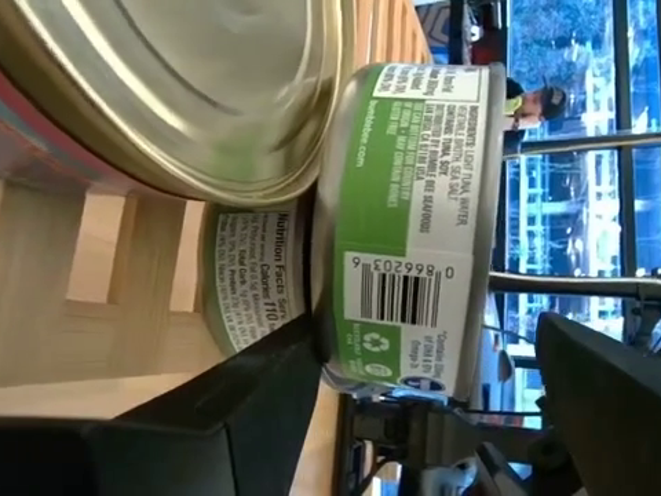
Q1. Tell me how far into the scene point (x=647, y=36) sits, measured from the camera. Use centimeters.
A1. 248.1 cm

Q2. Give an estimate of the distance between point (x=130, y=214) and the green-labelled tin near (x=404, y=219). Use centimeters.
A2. 6.3 cm

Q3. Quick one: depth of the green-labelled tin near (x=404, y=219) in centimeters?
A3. 8.6 cm

